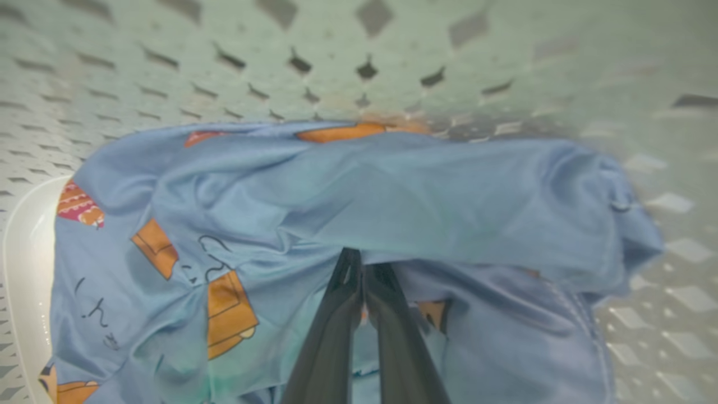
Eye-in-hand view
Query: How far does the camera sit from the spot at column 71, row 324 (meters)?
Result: 0.103m.
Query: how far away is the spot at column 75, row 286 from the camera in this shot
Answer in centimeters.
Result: 10.3cm.
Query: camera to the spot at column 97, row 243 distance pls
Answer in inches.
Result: 4.2in.
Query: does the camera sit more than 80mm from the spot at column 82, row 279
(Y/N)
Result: Y.
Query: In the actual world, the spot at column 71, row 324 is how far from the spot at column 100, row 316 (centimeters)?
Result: 1.5cm.
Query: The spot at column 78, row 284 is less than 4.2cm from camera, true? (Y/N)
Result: N.
